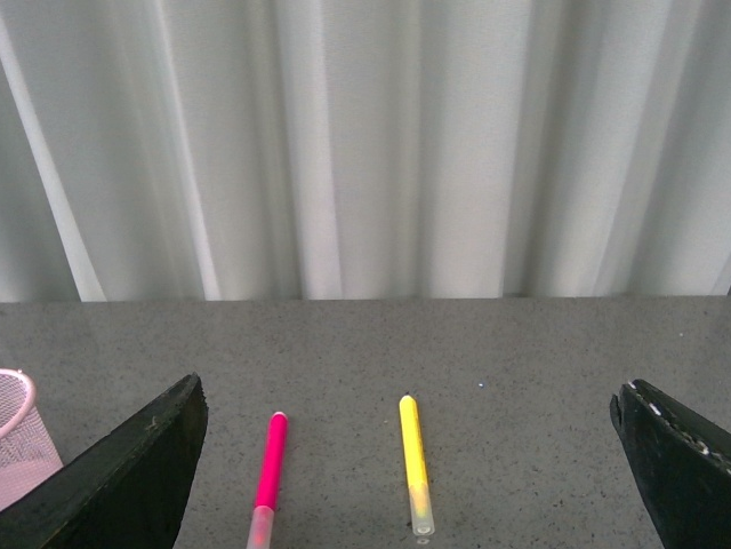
* **camera-to-pixel <62, 328> distance:** 53 centimeters
* **Euclidean distance the pink pen @ <268, 474> to pixel <331, 125>:** 39 centimeters
* **Euclidean pixel <462, 215>–pixel <127, 42>:** 47 centimeters
